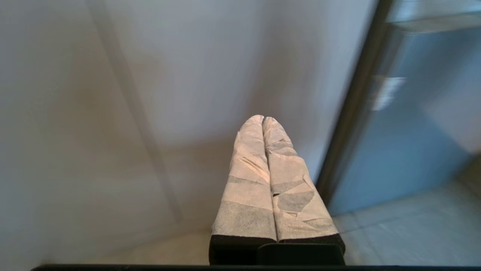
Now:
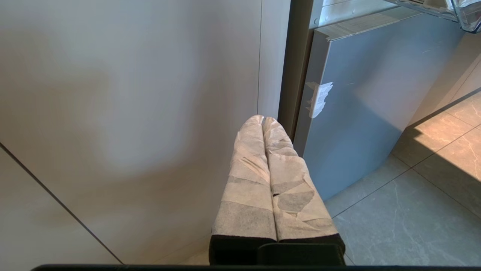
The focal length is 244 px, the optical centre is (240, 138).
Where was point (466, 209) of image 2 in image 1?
out of view
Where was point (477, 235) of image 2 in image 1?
out of view
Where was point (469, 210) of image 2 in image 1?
out of view
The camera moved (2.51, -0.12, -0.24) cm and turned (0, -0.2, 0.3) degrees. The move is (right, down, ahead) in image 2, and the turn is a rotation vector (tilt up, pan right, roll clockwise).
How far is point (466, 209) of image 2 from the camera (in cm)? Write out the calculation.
Same point in image 1: out of view, so can't triangulate
Depth by eye ≈ 103.8 cm
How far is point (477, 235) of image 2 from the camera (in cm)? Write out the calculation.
Same point in image 1: out of view, so can't triangulate
Depth by eye ≈ 96.4 cm
